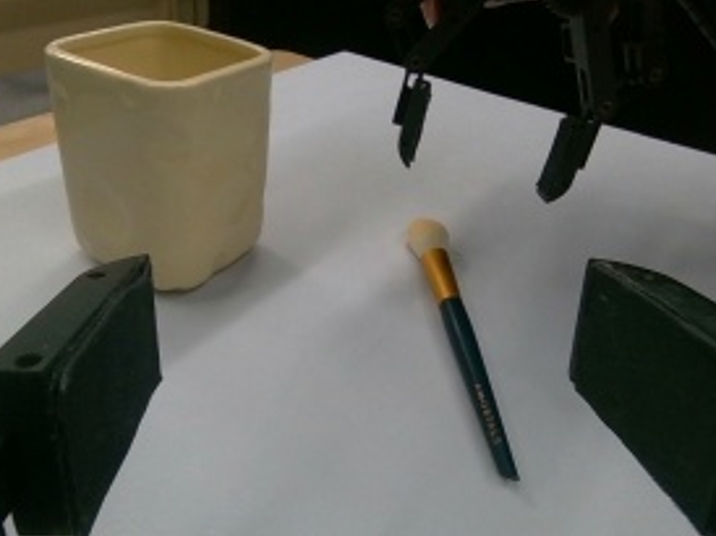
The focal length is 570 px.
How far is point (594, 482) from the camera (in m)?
0.228
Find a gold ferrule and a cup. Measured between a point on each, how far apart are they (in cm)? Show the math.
Gold ferrule: at (437, 262), depth ≈ 32.1 cm
Cup: at (160, 124), depth ≈ 23.2 cm
Gap across the image ≈ 14.4 cm
Depth gap = 32.1 - 23.2 = 8.9 cm
Distance = √(gap across the image² + depth gap²) = √(14.4² + 8.9²) = 16.9 cm
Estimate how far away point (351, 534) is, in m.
0.201
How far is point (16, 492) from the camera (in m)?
0.069
